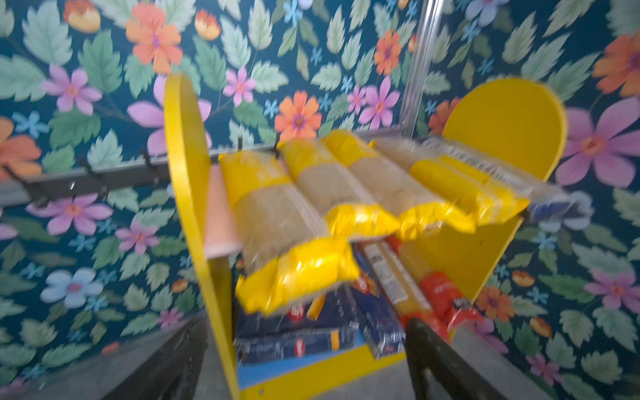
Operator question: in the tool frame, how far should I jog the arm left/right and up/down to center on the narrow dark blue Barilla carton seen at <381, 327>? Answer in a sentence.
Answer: To center the narrow dark blue Barilla carton seen at <381, 327> on the tool axis, the gripper moves 5.1 inches to the right and 10.4 inches down.
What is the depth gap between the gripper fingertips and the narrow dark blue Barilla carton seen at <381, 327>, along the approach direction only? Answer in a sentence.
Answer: Along where the gripper points, the separation between its tips and the narrow dark blue Barilla carton seen at <381, 327> is 7.5 inches.
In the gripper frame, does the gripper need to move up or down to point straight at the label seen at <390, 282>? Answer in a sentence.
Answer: In the gripper frame, pointing straight at the label seen at <390, 282> requires the gripper to move down.
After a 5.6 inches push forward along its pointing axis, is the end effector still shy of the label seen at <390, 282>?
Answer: Yes.
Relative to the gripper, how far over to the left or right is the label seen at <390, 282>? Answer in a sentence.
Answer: The left-right offset of the label seen at <390, 282> with respect to the end effector is 7.1 inches to the right.
